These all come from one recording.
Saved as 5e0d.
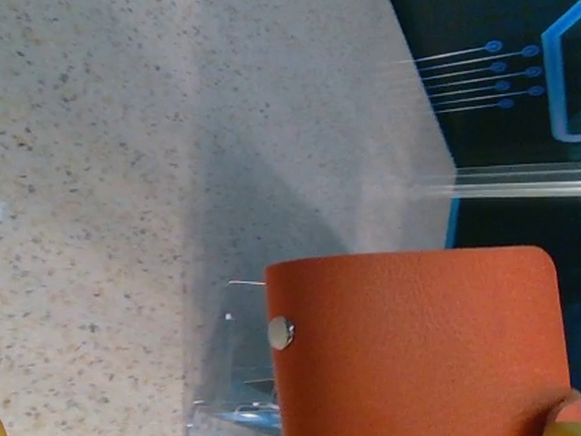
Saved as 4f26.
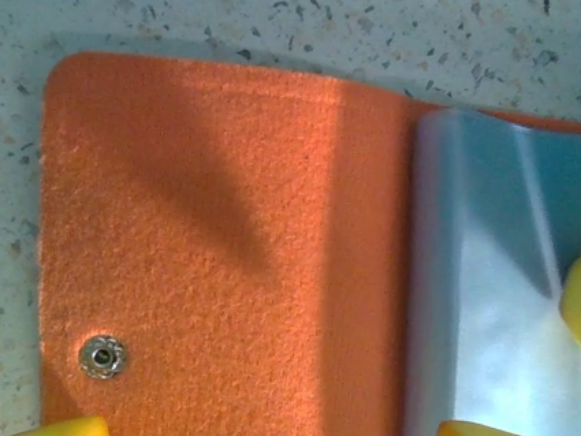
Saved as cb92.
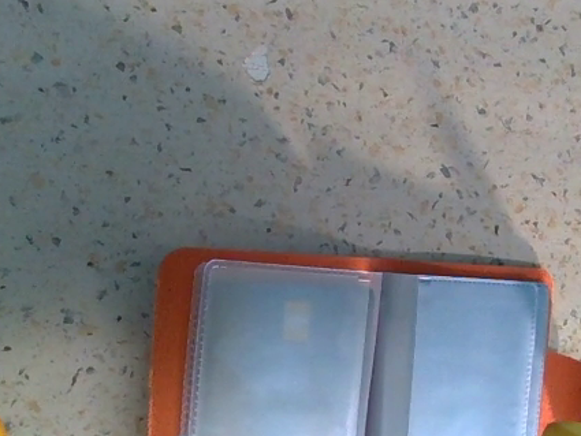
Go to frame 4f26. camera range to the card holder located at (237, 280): 4 inches
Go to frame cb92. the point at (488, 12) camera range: 8 inches
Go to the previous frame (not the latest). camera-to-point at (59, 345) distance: 3 inches
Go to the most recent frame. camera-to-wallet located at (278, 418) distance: 6 inches
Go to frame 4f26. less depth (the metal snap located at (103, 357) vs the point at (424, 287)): the metal snap located at (103, 357)
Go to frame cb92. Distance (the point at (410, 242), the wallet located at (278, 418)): 3 inches
